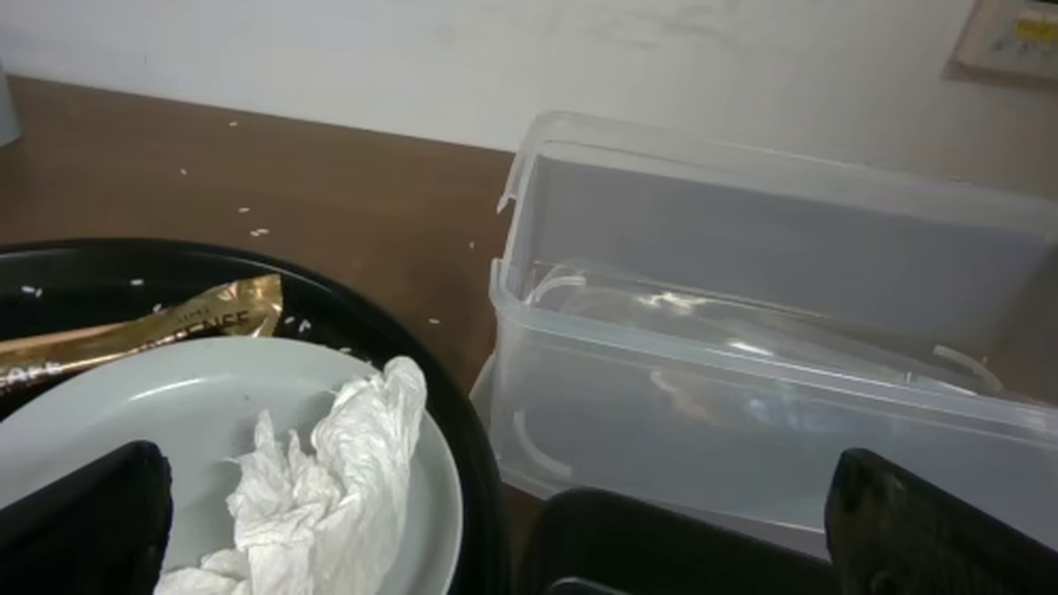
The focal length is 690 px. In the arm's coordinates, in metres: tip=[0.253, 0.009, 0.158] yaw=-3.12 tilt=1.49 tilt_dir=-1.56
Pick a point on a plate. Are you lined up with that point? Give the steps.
Plate: at (183, 396)
Where the gripper would land if it went straight down: below the image
Error right in the image ≈ -0.119 m
Error up in the image ≈ 0.158 m
Image right, in the arm's axes = (cos(yaw), sin(yaw)) = (cos(-3.12), sin(-3.12)) = (-1.000, -0.022)
Image up, in the arm's axes = (-sin(yaw), cos(yaw)) = (0.022, -1.000)
Move = error right × image right + error up × image up = -0.119 × (-1.000, -0.022) + 0.158 × (0.022, -1.000) = (0.122, -0.155) m
New position = tip + move = (0.253, 0.009) + (0.122, -0.155) = (0.375, -0.146) m
Length of the move = √(0.122² + (-0.155)²) = 0.197 m
Lined up (within 0.02 m)? 0.197 ≥ 0.02, so no
